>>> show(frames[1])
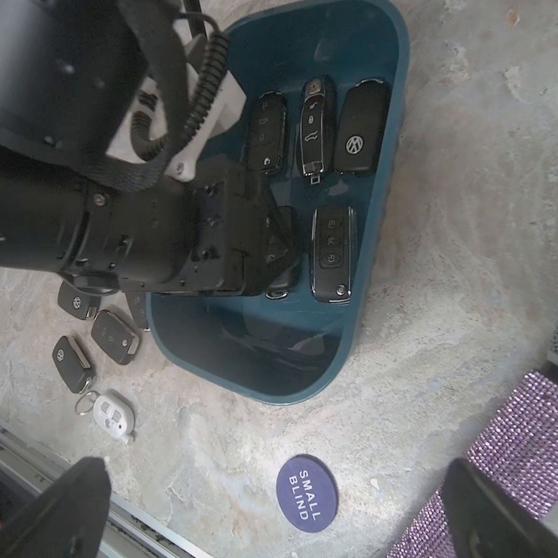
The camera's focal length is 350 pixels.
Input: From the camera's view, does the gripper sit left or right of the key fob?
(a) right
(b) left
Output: (b) left
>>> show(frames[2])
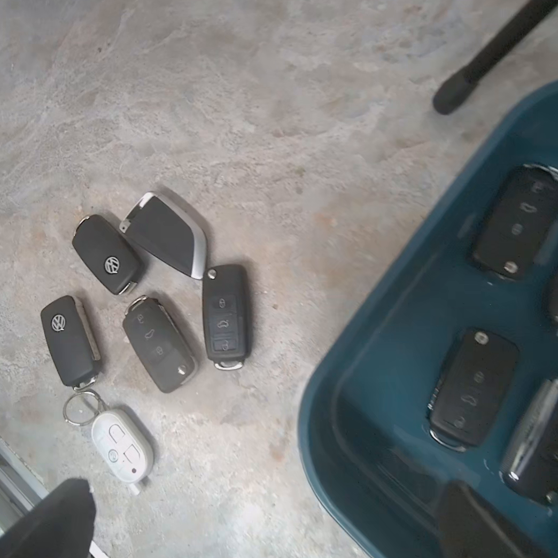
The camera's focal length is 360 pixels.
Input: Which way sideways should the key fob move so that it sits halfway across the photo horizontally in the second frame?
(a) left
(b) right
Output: (b) right
